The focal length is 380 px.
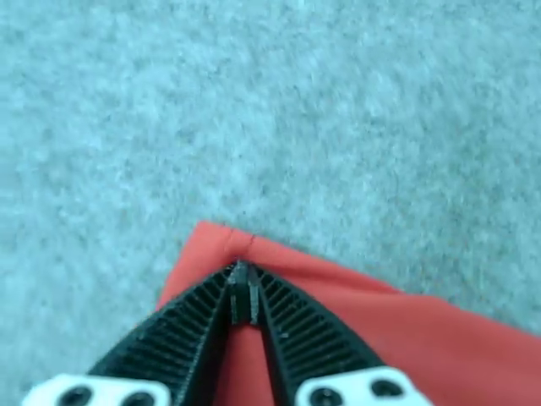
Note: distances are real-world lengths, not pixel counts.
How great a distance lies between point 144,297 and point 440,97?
123 mm

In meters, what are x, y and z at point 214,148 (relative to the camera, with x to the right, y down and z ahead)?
(-0.016, -0.017, 0.131)

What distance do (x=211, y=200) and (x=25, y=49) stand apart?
84 millimetres

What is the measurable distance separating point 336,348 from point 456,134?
0.093 m

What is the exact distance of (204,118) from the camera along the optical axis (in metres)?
0.133

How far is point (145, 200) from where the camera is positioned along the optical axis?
0.126 metres

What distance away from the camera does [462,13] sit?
0.148 metres

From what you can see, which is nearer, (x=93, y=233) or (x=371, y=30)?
(x=93, y=233)

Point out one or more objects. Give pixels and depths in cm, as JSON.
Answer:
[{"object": "red shirt", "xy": [397, 338], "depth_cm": 11.6}]

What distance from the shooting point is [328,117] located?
5.38 inches

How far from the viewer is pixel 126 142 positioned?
0.129 meters

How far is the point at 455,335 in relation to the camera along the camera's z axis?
0.383ft

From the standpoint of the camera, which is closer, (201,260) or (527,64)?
(201,260)

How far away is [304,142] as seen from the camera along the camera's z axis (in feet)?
0.440

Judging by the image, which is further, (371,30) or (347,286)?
(371,30)

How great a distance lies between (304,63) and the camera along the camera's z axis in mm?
140

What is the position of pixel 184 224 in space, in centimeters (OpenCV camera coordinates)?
(-2.5, 0.9, 12.5)

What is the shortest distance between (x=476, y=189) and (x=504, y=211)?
0.040 feet
